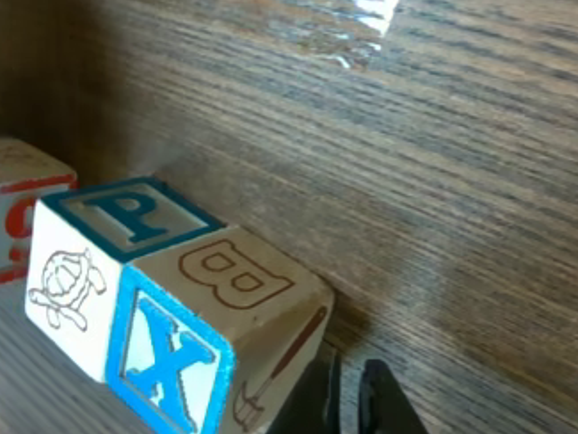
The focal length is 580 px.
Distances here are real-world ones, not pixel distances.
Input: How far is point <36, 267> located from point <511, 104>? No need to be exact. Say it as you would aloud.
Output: Ten centimetres.
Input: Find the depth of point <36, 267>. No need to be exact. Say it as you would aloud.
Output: Thirteen centimetres.
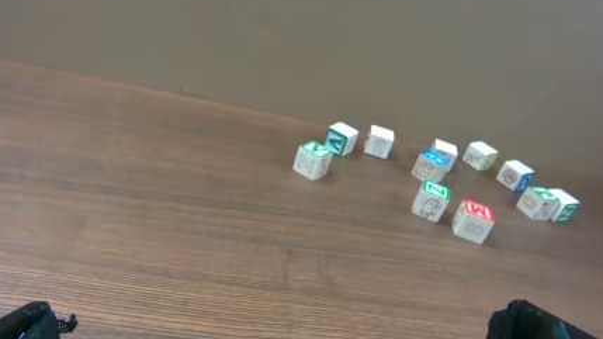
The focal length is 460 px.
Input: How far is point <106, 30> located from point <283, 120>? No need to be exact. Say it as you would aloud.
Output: Twenty-five centimetres.
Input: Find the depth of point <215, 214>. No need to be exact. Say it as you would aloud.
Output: Forty-one centimetres.
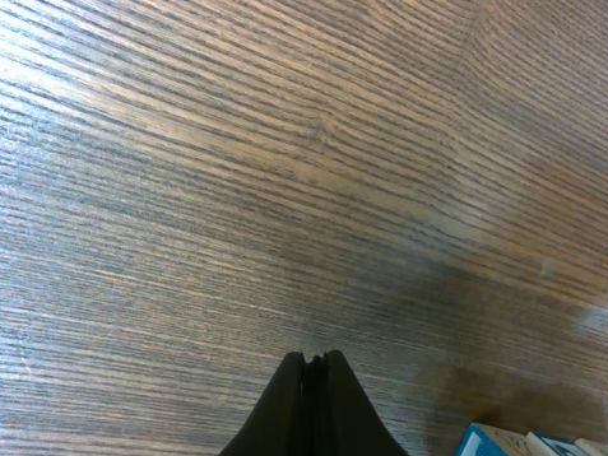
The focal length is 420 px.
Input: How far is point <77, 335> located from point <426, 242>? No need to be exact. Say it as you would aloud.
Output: Eleven centimetres.
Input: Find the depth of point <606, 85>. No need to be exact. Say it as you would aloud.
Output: Fifteen centimetres.
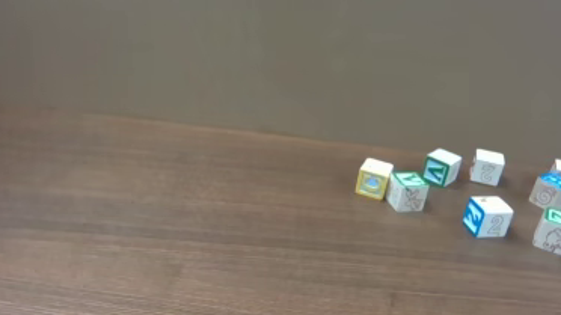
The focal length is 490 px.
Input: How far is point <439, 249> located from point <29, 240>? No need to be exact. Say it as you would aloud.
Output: Thirty-five centimetres.
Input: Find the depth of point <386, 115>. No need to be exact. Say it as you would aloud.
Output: Sixty-two centimetres.
